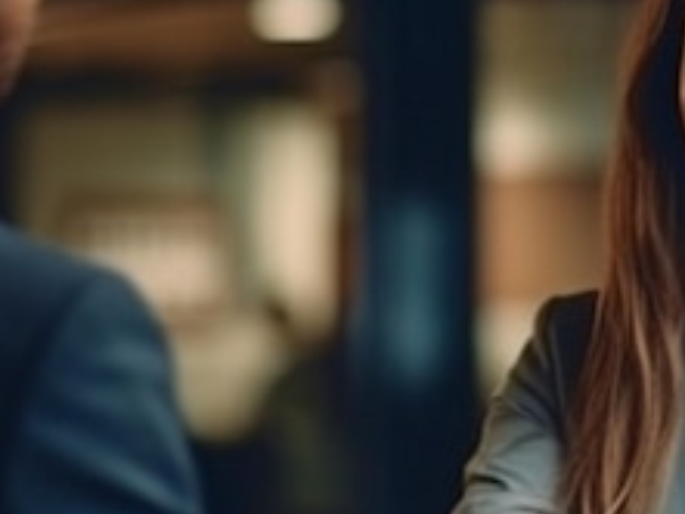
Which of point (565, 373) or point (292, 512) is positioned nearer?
point (565, 373)

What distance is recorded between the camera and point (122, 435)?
1.78 meters

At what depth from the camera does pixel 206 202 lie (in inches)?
614

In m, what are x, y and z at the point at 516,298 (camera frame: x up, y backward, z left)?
(-0.13, -10.70, -0.52)

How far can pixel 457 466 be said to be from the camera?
900cm

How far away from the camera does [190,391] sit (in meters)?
14.6

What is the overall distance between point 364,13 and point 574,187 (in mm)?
2412

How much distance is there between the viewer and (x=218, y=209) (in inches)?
609

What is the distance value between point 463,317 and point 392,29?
0.76 metres

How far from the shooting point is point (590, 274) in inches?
447

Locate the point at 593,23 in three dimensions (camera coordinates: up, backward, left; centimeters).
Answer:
(75, -1148, -81)

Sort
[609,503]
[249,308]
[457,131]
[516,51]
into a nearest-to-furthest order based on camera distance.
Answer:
1. [609,503]
2. [457,131]
3. [516,51]
4. [249,308]

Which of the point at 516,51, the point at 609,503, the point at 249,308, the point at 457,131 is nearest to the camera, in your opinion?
the point at 609,503

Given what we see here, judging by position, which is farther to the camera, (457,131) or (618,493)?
(457,131)

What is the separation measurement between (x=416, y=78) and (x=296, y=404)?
4.17m

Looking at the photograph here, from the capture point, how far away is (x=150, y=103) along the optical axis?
1554cm

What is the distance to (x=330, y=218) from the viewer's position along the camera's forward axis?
13030 mm

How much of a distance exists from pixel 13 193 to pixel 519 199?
3.59 m

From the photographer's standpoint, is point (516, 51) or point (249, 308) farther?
point (249, 308)

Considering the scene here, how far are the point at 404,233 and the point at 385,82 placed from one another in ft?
1.30

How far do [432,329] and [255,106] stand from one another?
6110 mm

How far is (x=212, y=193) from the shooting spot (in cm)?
1551

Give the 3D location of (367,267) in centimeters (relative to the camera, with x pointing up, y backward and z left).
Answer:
(-3, -917, -6)
